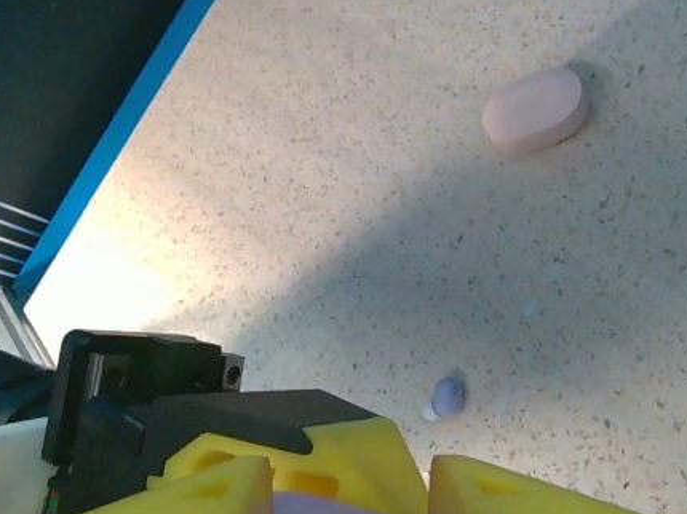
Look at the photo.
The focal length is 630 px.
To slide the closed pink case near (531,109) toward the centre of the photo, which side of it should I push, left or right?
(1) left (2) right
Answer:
(2)
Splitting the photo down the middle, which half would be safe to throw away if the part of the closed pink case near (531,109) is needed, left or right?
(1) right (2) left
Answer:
(2)
